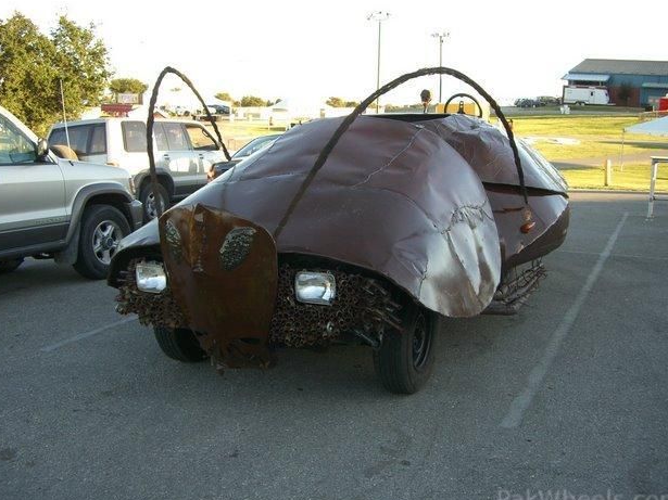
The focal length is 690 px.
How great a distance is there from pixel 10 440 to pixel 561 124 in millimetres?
57662

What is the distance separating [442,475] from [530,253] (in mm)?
2898

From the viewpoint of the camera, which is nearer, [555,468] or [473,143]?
[555,468]

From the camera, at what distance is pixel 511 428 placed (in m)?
4.05

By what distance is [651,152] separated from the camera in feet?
117

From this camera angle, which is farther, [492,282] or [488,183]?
[488,183]

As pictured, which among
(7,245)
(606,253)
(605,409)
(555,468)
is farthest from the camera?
(606,253)

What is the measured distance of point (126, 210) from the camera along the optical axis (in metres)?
8.93

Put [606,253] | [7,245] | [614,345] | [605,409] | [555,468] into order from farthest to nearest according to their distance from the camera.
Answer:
[606,253]
[7,245]
[614,345]
[605,409]
[555,468]

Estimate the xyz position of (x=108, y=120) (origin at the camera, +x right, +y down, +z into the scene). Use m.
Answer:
(-4.14, -2.37, 12.74)

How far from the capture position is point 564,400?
4469 millimetres

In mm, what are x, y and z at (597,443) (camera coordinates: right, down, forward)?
(1470, 1077, 3845)

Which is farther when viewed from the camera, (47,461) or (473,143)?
(473,143)

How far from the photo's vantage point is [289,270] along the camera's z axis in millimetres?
3952

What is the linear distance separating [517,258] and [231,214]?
9.08 ft

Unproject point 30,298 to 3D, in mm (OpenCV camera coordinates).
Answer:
(-3302, 533, 7563)

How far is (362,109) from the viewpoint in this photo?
4.31 metres

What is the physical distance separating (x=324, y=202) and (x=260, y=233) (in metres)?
0.67

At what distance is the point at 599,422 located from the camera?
13.5 feet

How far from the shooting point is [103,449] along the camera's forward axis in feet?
12.7

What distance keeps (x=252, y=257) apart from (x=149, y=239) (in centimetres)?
102

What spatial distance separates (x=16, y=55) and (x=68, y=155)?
564 inches

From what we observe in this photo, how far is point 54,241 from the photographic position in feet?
25.8
